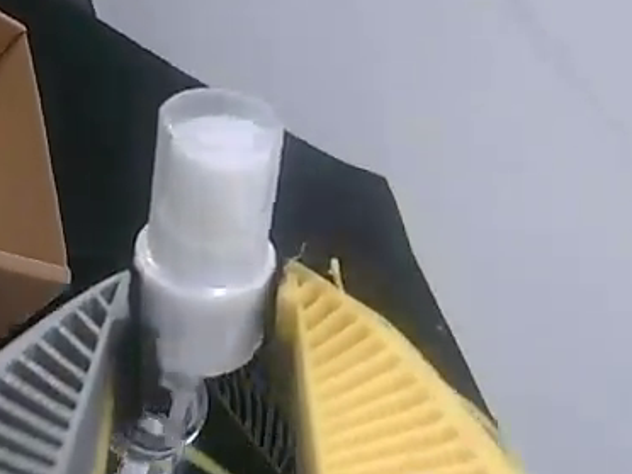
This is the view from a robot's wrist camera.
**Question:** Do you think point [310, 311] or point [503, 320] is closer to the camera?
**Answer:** Point [310, 311]

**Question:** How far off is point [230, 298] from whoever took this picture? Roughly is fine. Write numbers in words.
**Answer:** One hundred twenty millimetres

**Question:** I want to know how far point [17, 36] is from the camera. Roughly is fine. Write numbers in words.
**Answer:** Three hundred eighty-five millimetres

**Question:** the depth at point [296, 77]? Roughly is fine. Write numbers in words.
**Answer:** One thousand twenty-seven millimetres

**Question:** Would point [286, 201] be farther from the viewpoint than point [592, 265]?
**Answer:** No

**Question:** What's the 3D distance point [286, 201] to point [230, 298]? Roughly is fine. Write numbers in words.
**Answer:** Five hundred forty-four millimetres

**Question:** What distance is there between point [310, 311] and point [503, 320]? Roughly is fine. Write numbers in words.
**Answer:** Seven hundred eighty-three millimetres

